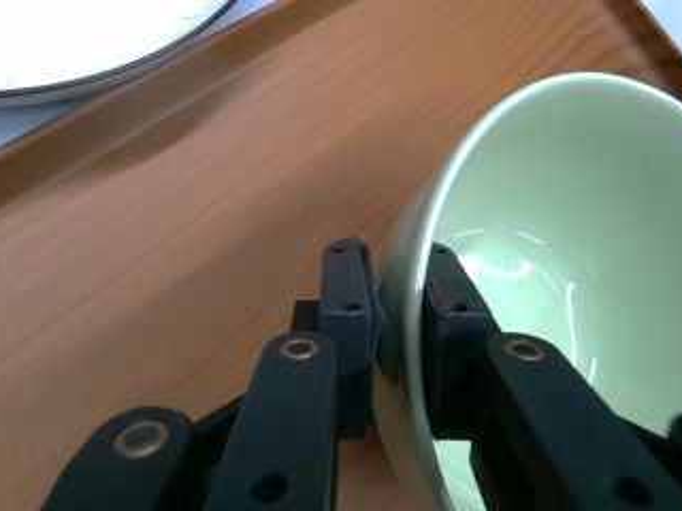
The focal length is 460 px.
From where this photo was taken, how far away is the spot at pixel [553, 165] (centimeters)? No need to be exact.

Roughly 13 centimeters.

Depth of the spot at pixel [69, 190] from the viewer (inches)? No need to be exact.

Roughly 5 inches.

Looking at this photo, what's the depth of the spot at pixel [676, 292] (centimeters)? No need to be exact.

Roughly 13 centimeters.

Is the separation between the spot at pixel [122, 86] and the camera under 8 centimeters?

No.

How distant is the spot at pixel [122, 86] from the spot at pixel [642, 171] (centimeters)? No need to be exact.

Roughly 14 centimeters.

